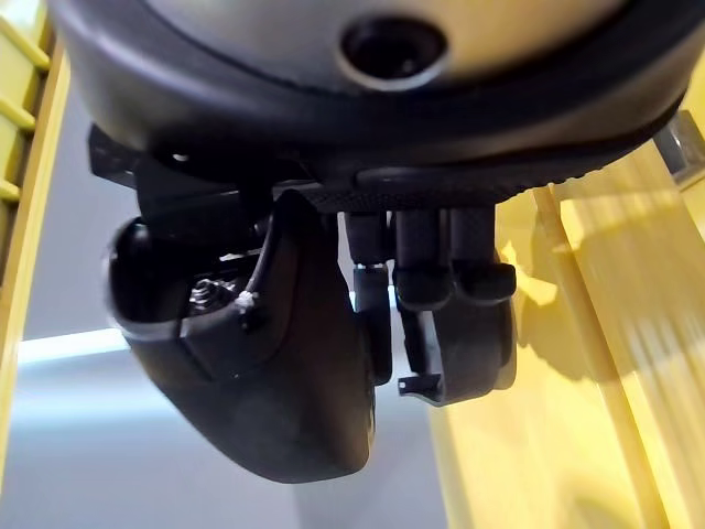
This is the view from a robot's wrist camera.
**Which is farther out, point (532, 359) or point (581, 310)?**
point (532, 359)

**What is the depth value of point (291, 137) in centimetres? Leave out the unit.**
5.1

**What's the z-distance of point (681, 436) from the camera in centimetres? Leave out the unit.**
9.3

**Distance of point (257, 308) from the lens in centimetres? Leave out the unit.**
4.8

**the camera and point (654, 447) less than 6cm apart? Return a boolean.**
false

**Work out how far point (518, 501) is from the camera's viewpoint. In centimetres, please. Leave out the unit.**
15.6

